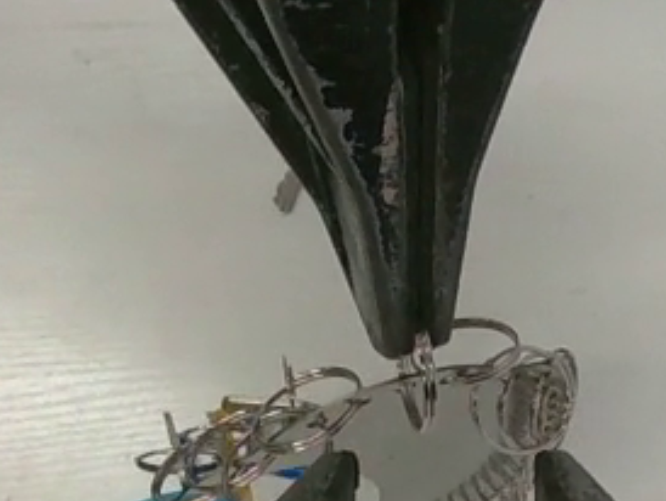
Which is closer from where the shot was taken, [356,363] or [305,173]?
[305,173]

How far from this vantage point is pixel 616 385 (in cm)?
35.2

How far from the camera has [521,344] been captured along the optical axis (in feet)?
1.166

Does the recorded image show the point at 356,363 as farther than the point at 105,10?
No

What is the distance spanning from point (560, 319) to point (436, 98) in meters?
0.250

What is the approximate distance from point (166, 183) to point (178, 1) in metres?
0.211

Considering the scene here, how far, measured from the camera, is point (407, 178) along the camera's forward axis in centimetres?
13.6

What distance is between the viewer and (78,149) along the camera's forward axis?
1.223 feet

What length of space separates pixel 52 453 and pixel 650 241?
0.240 m

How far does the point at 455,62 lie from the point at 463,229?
0.033 metres

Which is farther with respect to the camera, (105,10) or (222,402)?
(105,10)

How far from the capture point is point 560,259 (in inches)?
14.60

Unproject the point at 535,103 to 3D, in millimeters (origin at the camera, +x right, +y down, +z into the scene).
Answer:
(85, -61, 397)

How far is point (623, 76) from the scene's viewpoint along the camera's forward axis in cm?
40.6

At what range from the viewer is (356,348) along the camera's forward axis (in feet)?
1.151

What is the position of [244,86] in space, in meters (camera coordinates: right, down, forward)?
(-0.014, -0.027, 0.166)

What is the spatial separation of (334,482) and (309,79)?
2.04 inches

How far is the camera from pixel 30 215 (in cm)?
36.2

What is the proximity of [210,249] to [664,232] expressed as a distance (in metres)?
0.181

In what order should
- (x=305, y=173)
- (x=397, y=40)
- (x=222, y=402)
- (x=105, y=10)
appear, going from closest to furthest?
(x=397, y=40)
(x=305, y=173)
(x=222, y=402)
(x=105, y=10)

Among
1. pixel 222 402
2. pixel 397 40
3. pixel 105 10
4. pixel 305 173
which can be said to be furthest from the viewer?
pixel 105 10

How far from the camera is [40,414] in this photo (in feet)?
1.096

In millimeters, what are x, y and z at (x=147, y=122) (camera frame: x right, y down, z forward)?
(-69, -47, 379)
